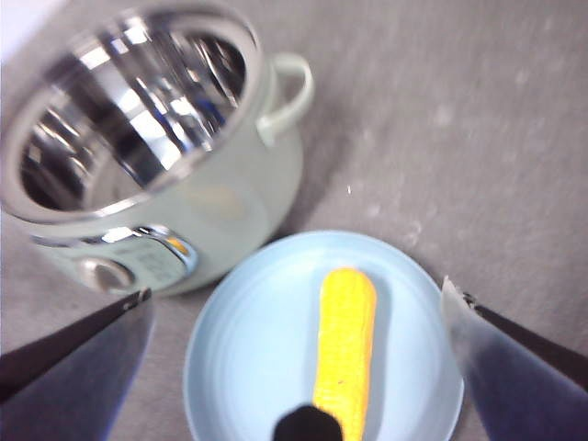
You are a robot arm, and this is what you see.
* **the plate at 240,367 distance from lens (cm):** 32.3
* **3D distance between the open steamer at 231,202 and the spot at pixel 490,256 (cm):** 20.7
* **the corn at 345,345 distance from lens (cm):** 27.7
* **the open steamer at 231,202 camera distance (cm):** 30.8
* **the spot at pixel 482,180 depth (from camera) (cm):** 37.0
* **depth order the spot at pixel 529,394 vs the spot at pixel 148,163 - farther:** spot at pixel 148,163
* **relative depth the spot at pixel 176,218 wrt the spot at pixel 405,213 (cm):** -8.4
